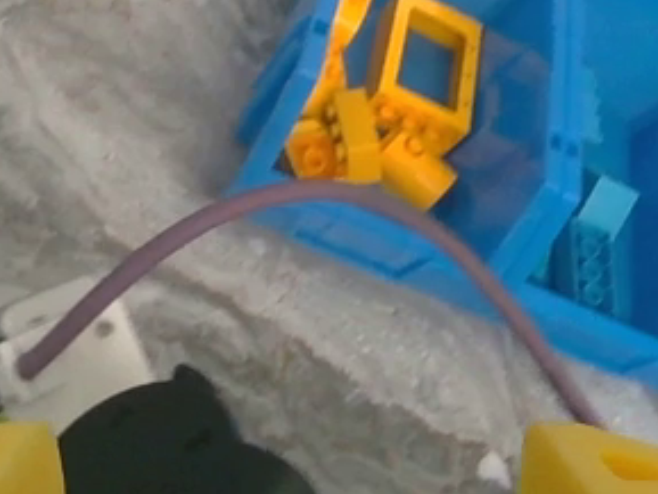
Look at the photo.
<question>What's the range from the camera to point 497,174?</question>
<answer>20.1 inches</answer>
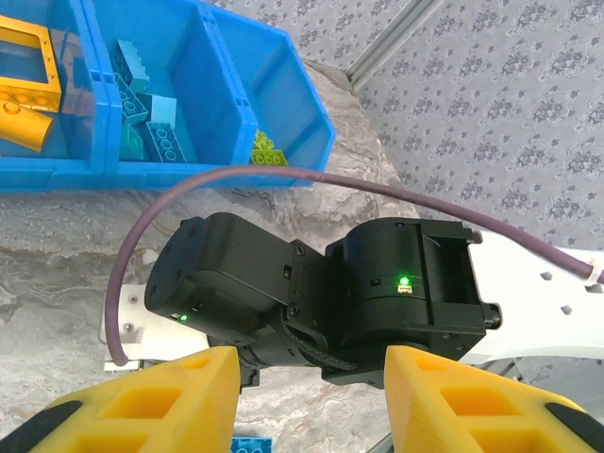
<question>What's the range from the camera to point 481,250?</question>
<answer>7.6 inches</answer>
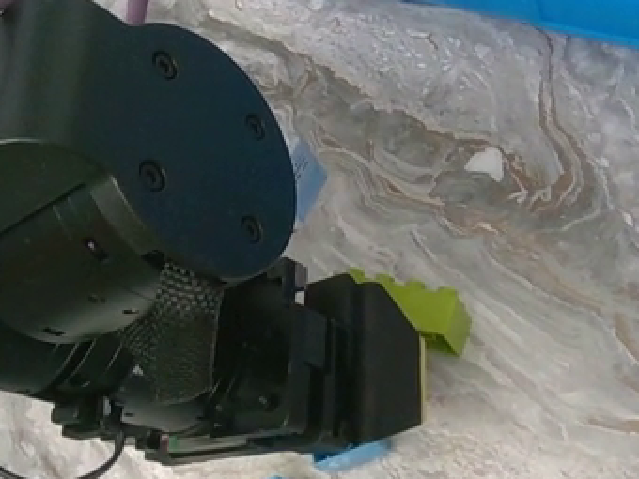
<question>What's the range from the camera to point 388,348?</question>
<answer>10.4 inches</answer>
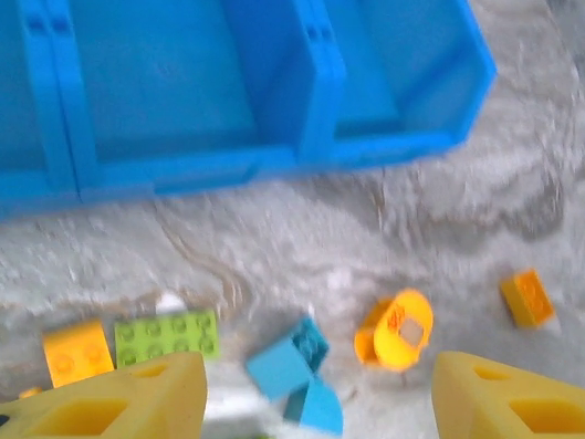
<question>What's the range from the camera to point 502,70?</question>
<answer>20.3 inches</answer>
